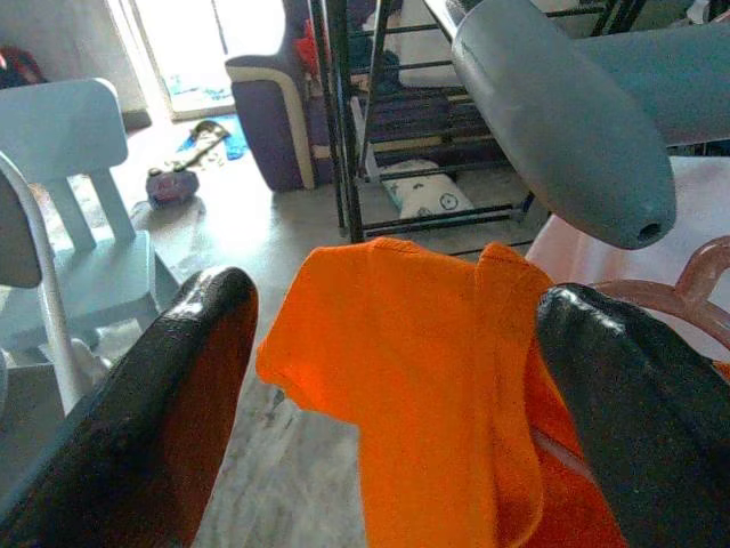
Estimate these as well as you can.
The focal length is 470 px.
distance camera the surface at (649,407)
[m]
0.066
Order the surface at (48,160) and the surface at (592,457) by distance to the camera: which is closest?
surface at (592,457)
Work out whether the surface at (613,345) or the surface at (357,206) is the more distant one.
surface at (357,206)
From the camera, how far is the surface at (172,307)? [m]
0.079
